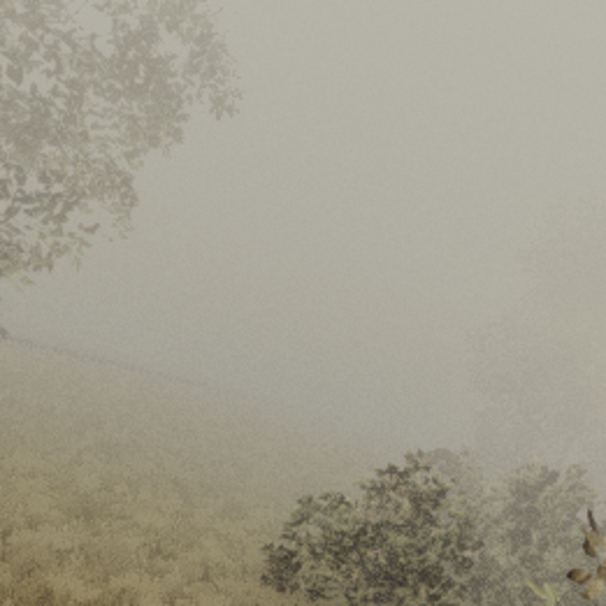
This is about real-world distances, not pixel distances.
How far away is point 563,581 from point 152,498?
8.50m

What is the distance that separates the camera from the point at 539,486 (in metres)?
17.4

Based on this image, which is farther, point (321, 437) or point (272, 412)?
point (272, 412)

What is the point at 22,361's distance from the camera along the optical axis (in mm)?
33415

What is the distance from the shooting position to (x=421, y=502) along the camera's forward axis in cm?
1004

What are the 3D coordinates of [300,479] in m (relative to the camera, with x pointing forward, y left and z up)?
(23.90, 0.12, -5.92)

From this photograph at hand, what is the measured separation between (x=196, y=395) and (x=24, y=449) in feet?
103

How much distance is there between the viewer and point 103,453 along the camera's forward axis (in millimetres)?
17678

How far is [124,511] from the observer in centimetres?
1381

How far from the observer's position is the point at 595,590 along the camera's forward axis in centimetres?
452

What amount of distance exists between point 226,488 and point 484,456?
1088 inches

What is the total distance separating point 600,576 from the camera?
456cm

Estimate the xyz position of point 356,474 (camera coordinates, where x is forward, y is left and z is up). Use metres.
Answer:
(32.62, -2.33, -7.85)

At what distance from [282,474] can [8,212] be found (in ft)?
47.1

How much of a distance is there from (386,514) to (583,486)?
896 centimetres

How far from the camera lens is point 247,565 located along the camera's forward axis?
13.0 m

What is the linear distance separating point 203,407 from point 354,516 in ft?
97.4

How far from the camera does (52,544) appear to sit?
10.7 meters
